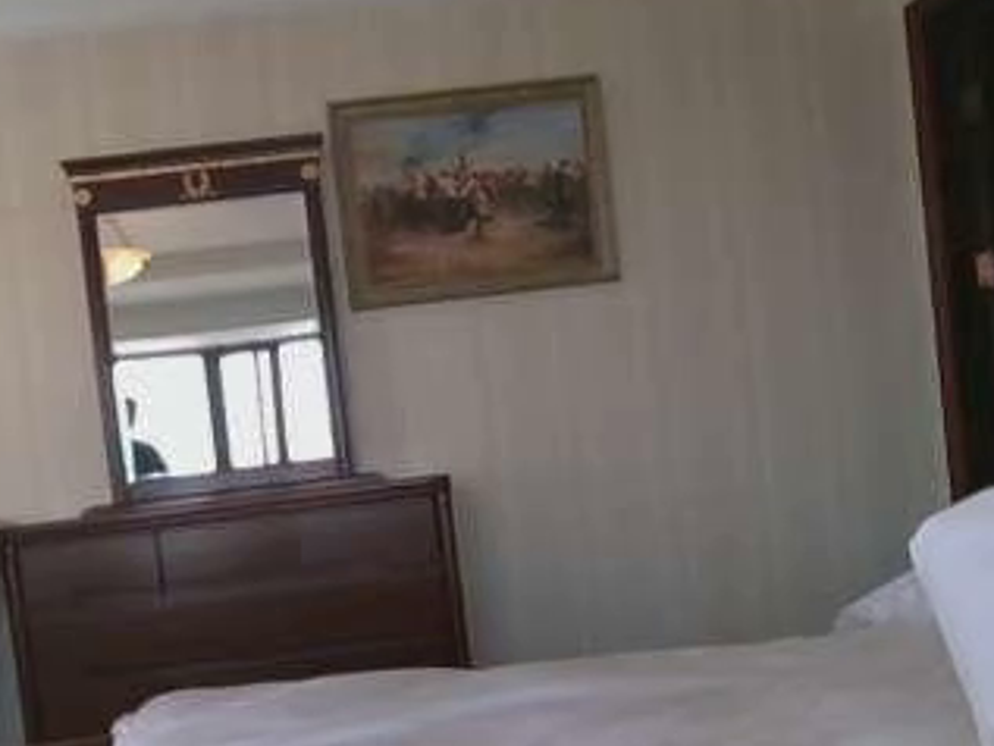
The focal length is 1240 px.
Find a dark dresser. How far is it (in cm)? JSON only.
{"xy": [271, 584], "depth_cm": 317.2}
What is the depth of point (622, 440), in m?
3.72
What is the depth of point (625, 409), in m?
3.71
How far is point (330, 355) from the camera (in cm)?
360.3
